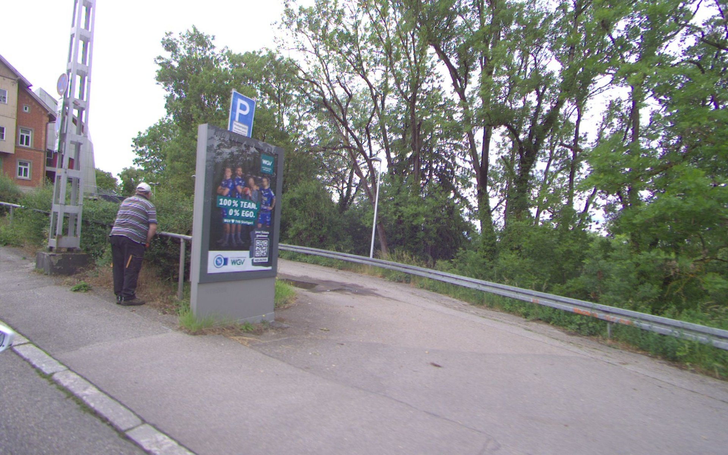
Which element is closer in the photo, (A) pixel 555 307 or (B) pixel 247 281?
(B) pixel 247 281

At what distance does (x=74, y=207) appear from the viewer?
7.10 metres

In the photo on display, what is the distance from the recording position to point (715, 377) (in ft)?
19.9

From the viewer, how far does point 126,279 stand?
17.2 feet

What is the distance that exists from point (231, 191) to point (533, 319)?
8142mm

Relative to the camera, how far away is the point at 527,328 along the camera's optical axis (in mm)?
8371

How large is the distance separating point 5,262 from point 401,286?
35.9ft

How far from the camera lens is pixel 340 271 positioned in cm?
1709

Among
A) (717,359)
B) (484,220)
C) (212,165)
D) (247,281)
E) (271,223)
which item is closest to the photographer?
(212,165)

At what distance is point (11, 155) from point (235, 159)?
161 feet

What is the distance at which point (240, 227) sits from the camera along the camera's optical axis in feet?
16.5

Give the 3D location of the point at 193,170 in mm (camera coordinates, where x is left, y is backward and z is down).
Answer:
(17104, -37146, -6460)

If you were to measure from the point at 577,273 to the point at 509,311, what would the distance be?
114 inches

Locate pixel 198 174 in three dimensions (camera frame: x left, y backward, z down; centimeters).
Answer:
(1486, -3331, -540)

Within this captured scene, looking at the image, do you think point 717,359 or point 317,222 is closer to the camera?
point 717,359

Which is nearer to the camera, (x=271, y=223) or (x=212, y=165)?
(x=212, y=165)

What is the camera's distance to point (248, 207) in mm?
5113

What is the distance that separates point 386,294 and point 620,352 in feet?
19.7

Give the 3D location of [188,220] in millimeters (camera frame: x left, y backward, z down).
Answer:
(2892, -6104, -268)

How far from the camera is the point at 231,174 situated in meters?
4.80

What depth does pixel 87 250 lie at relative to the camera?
7.22 metres

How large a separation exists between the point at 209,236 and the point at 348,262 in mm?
13552

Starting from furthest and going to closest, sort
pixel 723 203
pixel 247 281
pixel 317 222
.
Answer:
1. pixel 317 222
2. pixel 723 203
3. pixel 247 281
